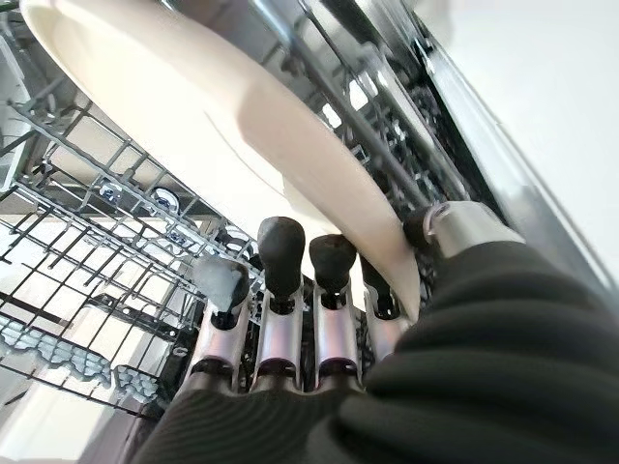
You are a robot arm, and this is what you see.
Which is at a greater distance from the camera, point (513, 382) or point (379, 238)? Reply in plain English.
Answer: Of point (513, 382) and point (379, 238), the one farther from the camera is point (379, 238).
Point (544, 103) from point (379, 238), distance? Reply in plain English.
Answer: The vector from point (544, 103) to point (379, 238) has a length of 0.202 m.
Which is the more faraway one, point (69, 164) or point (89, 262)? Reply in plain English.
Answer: Of point (69, 164) and point (89, 262), the more remote from the camera is point (89, 262).
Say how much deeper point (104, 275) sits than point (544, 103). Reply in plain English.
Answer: The difference in camera distance, point (104, 275) minus point (544, 103), is 0.207 m.
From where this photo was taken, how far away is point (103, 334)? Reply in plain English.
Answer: Point (103, 334) appears at a camera distance of 0.412 m.
